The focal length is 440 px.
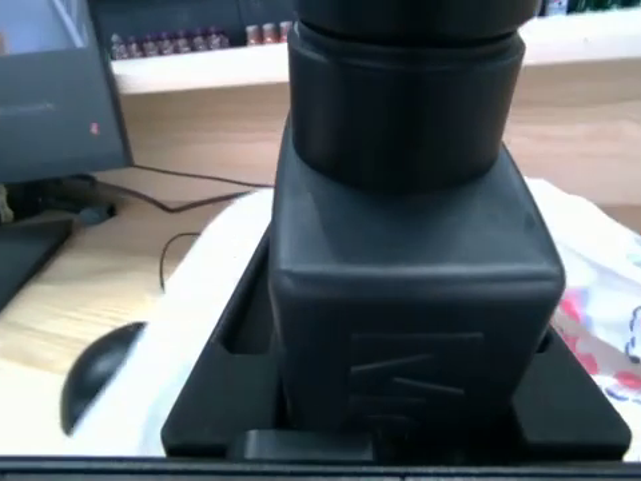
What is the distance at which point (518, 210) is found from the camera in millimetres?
60

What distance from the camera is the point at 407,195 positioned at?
62 millimetres

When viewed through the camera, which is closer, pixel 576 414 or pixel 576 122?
pixel 576 414

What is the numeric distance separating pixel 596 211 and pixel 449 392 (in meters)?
0.267

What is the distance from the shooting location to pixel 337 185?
0.211 feet

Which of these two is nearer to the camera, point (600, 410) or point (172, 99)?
point (600, 410)

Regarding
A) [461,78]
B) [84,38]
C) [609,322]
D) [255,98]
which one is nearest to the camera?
[461,78]

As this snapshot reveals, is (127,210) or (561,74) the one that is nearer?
(561,74)

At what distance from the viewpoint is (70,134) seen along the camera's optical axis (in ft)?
1.293

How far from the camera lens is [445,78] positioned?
52 millimetres

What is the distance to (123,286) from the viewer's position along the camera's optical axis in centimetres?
42.6

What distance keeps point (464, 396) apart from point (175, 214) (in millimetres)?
525

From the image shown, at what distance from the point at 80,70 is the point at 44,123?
58 mm

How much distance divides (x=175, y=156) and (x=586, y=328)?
1.562 feet

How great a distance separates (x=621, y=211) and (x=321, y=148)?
18.69 inches

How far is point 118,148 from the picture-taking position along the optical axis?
401 mm

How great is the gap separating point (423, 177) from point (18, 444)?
33.5 cm

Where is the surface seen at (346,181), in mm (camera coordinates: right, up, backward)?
(4, 9, -64)

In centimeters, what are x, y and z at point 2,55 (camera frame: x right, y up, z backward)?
(-26.9, 15.7, -37.7)

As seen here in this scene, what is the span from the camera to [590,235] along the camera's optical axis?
26.8 centimetres

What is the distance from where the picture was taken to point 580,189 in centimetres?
44.3

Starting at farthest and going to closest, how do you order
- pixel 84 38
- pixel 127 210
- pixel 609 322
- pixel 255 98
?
pixel 127 210 → pixel 255 98 → pixel 84 38 → pixel 609 322

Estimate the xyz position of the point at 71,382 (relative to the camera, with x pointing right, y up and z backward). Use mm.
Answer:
(-164, -94, -292)
